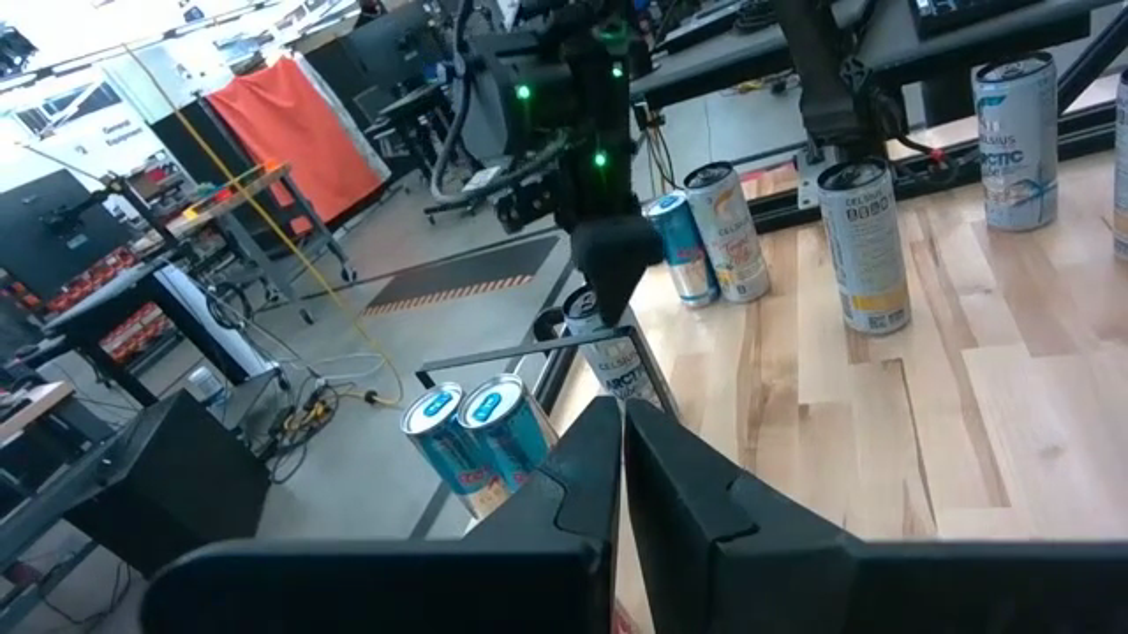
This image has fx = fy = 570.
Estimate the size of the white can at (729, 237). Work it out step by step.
True size ≈ 15.9 cm
Opposite edges: (706, 167), (750, 300)
Size in the image = √((750 - 706)² + (300 - 167)²) = 140 px
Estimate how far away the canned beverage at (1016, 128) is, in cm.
52.3
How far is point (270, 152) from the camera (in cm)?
466.7
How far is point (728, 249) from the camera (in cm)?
62.1
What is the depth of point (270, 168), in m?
4.012
